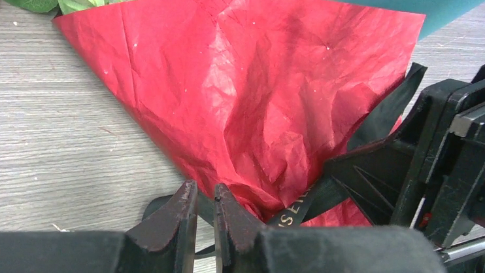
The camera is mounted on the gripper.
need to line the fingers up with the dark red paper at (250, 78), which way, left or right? Right.
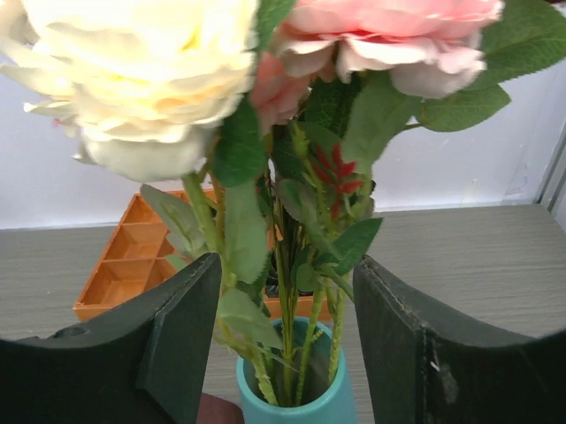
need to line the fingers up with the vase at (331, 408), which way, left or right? Right.
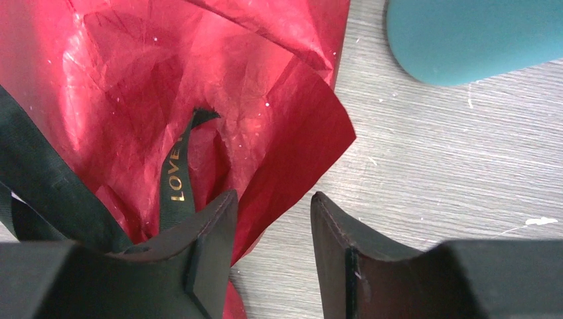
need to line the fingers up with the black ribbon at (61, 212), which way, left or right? Left.
